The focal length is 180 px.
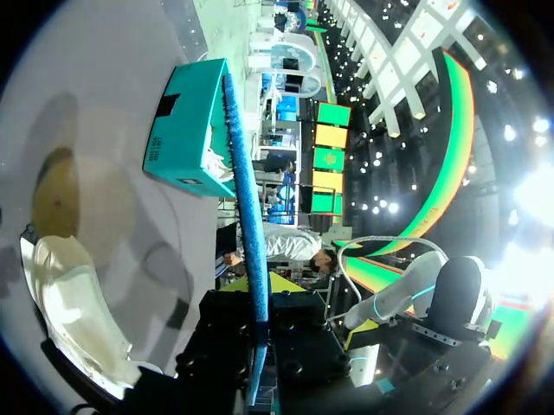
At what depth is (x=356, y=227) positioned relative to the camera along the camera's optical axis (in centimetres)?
622.8

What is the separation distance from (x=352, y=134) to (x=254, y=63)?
15.041ft

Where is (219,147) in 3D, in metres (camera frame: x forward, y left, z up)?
(0.678, 0.205, 0.236)

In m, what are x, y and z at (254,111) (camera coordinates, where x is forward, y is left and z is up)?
(4.666, 0.466, 2.686)

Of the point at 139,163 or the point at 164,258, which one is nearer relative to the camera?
the point at 139,163

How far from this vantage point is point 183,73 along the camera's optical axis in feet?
1.049

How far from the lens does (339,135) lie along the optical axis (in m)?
6.344

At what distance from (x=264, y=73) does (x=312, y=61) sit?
1556 millimetres

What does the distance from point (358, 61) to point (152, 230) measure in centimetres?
856.4

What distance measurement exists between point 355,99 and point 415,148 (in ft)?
12.401

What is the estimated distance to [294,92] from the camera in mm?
5257

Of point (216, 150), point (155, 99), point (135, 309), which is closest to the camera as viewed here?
point (135, 309)

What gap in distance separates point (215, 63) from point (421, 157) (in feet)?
17.510

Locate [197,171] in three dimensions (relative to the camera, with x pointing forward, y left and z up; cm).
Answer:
(32.4, 14.0, 6.8)

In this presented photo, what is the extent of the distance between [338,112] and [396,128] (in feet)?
8.525

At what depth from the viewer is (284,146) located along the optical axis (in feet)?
21.229

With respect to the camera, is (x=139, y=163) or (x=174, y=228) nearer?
(x=139, y=163)

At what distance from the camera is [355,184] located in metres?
6.466

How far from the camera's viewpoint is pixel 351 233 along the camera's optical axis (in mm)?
6351

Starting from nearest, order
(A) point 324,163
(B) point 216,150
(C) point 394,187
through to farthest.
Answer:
(B) point 216,150, (C) point 394,187, (A) point 324,163

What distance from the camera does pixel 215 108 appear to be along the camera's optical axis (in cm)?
54.6

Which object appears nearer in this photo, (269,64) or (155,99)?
(155,99)

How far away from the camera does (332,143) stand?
6415mm
